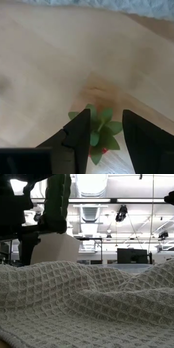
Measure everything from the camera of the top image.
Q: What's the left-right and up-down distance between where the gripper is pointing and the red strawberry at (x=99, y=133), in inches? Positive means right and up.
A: [-0.2, -0.5]
